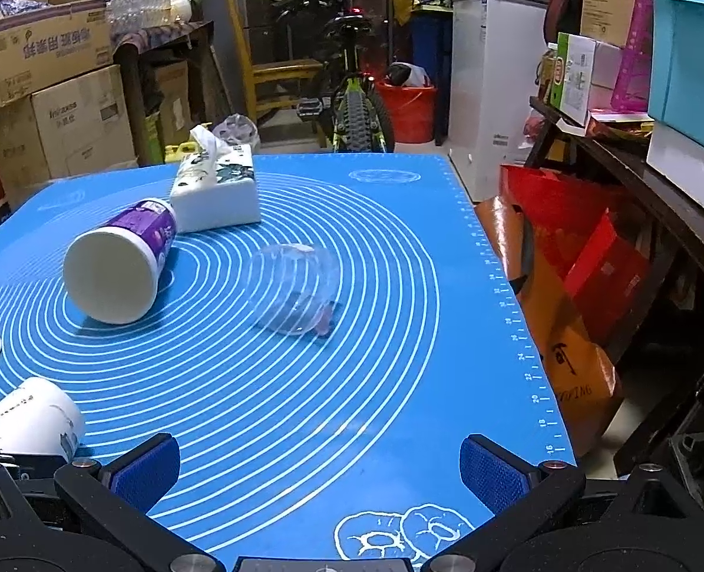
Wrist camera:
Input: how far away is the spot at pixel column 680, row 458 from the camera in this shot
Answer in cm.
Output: 37.8 cm
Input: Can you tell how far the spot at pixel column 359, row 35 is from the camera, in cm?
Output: 99.4 cm
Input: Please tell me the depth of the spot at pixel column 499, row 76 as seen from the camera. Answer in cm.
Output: 128.7 cm
